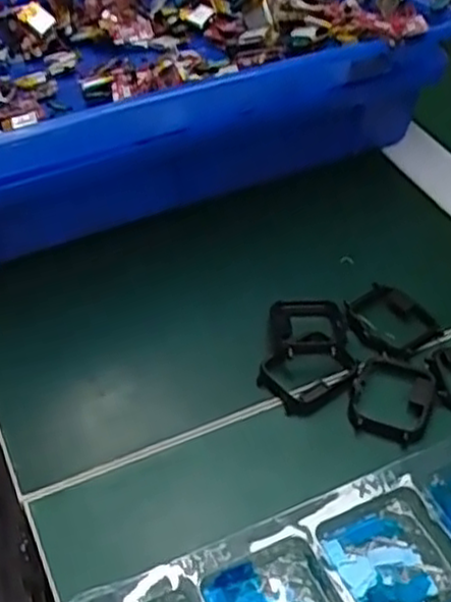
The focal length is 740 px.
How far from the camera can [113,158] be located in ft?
1.294

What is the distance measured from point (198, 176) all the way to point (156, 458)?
182 mm

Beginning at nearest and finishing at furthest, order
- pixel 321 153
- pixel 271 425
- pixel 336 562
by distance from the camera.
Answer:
pixel 336 562 < pixel 271 425 < pixel 321 153

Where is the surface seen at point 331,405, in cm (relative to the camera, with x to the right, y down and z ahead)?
(5.2, 5.1, 36.1)

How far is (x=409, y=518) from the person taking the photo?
12.45 inches

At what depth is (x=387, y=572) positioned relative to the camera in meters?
0.298

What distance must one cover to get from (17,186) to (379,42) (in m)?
0.213

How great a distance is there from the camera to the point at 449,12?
0.448m

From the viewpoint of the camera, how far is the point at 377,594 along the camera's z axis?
11.56 inches

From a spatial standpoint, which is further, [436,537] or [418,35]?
[418,35]

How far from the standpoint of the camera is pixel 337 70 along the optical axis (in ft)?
1.399

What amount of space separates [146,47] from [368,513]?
0.343 meters

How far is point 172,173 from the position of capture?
1.412 feet

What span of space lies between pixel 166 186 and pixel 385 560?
24.4cm

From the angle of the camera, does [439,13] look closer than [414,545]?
No

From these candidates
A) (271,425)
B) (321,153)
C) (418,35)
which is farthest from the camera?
(321,153)

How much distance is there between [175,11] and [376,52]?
165mm

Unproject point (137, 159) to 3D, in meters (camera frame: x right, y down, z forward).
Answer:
(-0.047, -0.076, 0.403)

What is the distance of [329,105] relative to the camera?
0.446 m

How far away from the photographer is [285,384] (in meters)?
0.370

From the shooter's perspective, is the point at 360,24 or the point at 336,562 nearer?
the point at 336,562

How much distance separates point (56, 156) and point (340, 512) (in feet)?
0.716

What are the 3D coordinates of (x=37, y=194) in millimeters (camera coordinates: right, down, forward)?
(-102, -58, 401)
